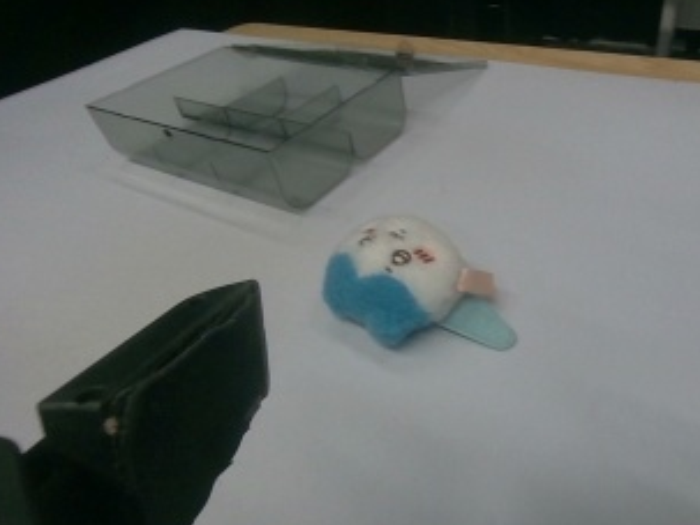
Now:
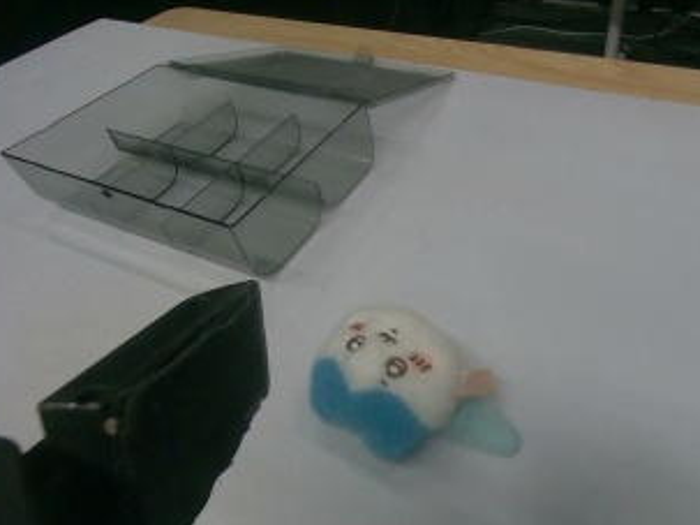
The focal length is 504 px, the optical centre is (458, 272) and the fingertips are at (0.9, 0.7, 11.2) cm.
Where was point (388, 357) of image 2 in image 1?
[394, 249]
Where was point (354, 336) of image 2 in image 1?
[366, 236]
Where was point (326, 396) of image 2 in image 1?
[336, 283]
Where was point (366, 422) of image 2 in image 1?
[369, 303]
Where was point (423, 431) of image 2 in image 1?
[422, 314]
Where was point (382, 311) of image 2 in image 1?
[394, 217]
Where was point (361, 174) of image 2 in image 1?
[392, 136]
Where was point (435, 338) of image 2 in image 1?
[439, 238]
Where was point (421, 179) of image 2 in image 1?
[447, 141]
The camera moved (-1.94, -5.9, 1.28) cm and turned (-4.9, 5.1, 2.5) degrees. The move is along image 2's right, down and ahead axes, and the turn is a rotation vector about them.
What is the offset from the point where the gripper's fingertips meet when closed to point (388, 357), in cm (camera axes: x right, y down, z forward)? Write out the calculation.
Match in image 1: (394, 249)
Lens distortion: small
Without the rotation = (394, 249) rotated by (4.9, -5.1, -2.5) degrees = (345, 209)
Shift in y = 209 − 357 = -148 px
Pixels from centre = 209 − 272 = -63 px
Depth = (focal length × move down − pixels from centre × move ahead) / shift = (504 × (-5.9) − (-63) × 1.28) / (-148) = (-2973.6 − (-80.64)) / (-148) = -2892.96 / (-148) = 19.5 cm
Right of the camera = (x − centre x) × depth / focal length = (388 − 458) × 19.5 / 504 = -2.7 cm
Down from the camera = (y − centre y) × depth / focal length = (357 − 272) × 19.5 / 504 = 3.3 cm
Offset = (right, down, depth) − fingertips = (-2.7, 3.3, 19.5) − (0.9, 0.7, 11.2) = (-3.6, 2.6, 8.3) cm
Between the fingers? no
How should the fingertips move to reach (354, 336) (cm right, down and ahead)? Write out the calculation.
Match in image 1: (366, 236)
Lens distortion: small
Without the rotation = (366, 236) rotated by (4.9, -5.1, -2.5) degrees = (315, 196)
Shift in y = 196 − 336 = -140 px
Pixels from centre = 196 − 272 = -76 px
Depth = (focal length × move down − pixels from centre × move ahead) / shift = (504 × (-5.9) − (-76) × 1.28) / (-140) = (-2973.6 − (-97.28)) / (-140) = -2876.32 / (-140) = 20.5 cm
Right of the camera = (x − centre x) × depth / focal length = (354 − 458) × 20.5 / 504 = -4.2 cm
Down from the camera = (y − centre y) × depth / focal length = (336 − 272) × 20.5 / 504 = 2.6 cm
Offset = (right, down, depth) − fingertips = (-4.2, 2.6, 20.5) − (0.9, 0.7, 11.2) = (-5.1, 1.9, 9.3) cm
Between the fingers? no
